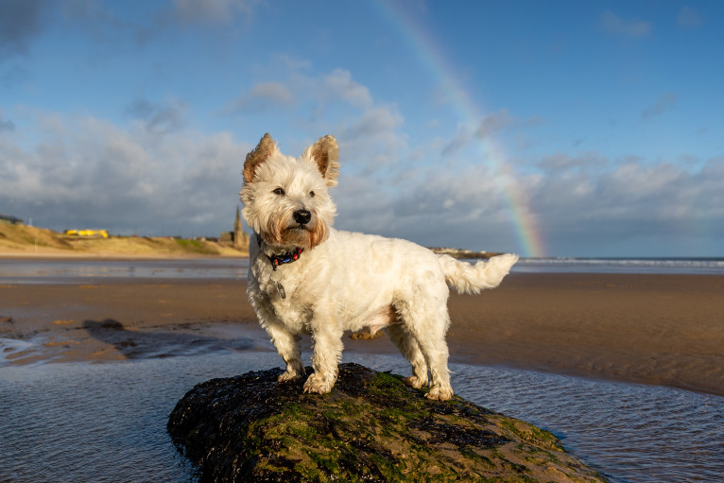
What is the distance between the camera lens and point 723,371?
8709 millimetres

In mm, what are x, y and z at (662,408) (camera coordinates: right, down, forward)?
(3712, 2088, 6589)

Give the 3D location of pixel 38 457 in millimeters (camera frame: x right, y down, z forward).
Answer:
(-2802, 1868, 4423)

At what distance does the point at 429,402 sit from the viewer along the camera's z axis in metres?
5.31

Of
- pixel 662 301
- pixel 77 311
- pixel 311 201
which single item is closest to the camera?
pixel 311 201

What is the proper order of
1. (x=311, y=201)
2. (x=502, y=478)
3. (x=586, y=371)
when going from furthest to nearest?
(x=586, y=371) → (x=311, y=201) → (x=502, y=478)

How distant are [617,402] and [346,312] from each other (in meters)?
4.10

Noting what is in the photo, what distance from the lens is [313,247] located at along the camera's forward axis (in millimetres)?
4934

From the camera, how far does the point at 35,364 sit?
8236 mm

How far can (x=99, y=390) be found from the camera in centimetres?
668

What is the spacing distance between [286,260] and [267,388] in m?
1.25

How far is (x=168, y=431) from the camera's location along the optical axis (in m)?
5.30

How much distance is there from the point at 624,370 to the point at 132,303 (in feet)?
46.0

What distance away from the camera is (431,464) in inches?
159

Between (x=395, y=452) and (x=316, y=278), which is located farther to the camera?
(x=316, y=278)

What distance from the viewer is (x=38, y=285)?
21.3m

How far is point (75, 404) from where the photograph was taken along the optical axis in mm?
6042

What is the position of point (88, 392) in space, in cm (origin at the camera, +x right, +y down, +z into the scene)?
(-348, 193, 656)

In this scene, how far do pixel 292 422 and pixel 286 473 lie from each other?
1.60 ft

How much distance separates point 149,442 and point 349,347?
671 cm

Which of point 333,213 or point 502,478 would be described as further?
point 333,213

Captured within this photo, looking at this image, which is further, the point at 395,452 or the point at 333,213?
the point at 333,213

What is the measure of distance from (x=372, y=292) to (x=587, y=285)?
84.9 ft
